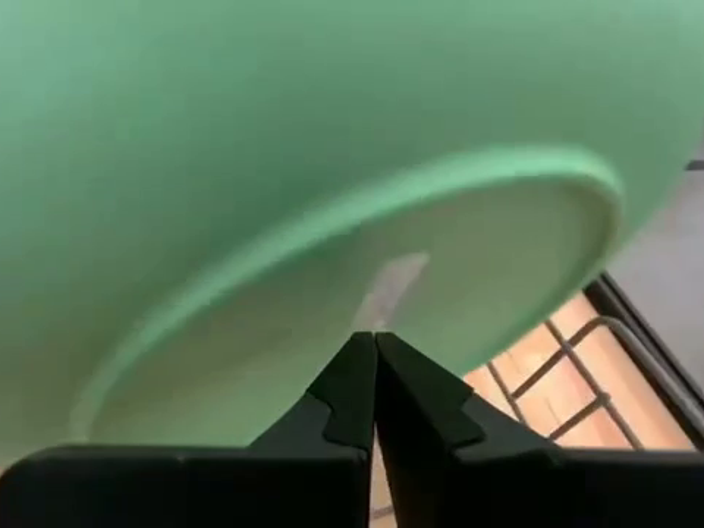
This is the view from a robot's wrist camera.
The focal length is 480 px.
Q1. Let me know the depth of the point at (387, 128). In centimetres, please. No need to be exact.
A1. ~8 centimetres

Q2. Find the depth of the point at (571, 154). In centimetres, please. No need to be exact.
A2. ~10 centimetres

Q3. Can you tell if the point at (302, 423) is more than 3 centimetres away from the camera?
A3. Yes

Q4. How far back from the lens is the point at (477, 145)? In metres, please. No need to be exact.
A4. ~0.09 metres

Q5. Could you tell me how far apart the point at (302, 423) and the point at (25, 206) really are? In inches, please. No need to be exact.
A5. ~2 inches

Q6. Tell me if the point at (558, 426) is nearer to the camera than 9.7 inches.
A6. No

